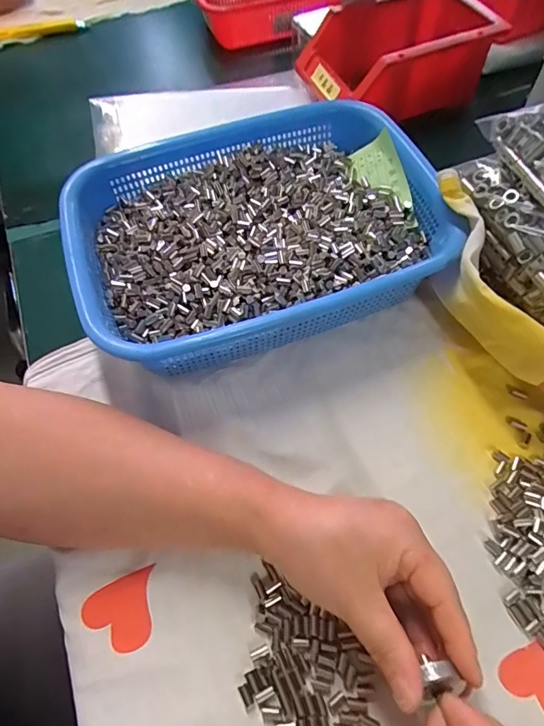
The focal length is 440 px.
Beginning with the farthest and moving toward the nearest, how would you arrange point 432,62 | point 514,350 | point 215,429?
point 432,62
point 215,429
point 514,350

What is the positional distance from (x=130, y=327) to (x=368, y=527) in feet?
0.705

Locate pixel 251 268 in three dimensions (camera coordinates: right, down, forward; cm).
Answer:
(-1.5, -7.1, 32.9)

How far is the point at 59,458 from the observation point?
0.250 m

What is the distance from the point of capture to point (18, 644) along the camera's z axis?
0.386m

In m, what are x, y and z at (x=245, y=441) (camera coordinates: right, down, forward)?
(-0.019, 0.057, 0.316)

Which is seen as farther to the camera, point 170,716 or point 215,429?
point 215,429

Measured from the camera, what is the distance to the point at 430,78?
438mm

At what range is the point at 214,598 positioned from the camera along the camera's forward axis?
0.897 ft

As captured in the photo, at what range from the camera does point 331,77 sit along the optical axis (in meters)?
0.458

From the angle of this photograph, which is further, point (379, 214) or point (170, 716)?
point (379, 214)

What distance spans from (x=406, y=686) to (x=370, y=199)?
32.5 centimetres

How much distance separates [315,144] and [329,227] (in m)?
0.112

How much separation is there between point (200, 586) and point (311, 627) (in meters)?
0.072

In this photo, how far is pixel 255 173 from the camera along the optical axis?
381 millimetres

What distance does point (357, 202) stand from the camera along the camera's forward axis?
0.360 meters

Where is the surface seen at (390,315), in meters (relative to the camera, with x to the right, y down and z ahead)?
(0.100, -0.040, 0.367)

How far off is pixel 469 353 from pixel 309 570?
214 millimetres

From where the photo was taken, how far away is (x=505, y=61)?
504 millimetres

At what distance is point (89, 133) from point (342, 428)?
44.9 centimetres

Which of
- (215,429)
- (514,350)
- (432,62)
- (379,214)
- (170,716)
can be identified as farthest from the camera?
(432,62)

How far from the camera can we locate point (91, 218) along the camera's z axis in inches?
14.45

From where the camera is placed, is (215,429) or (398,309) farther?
(398,309)
